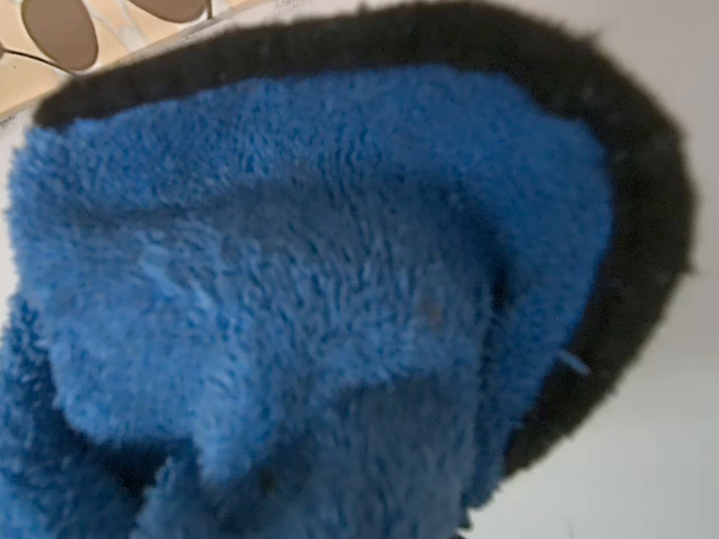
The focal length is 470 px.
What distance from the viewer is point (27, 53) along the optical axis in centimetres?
41.4

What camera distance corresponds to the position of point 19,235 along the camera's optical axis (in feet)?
0.207

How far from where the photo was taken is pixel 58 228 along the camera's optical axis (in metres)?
0.062

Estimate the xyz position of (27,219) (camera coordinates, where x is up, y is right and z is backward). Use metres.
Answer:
(0.007, -0.050, -0.063)

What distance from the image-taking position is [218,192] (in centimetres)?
6.5

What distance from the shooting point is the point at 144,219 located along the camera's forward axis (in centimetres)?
6.2

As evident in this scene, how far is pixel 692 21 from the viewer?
30.8 centimetres

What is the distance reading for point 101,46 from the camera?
0.427m

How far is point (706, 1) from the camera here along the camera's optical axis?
31.0cm

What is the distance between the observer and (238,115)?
0.065 metres
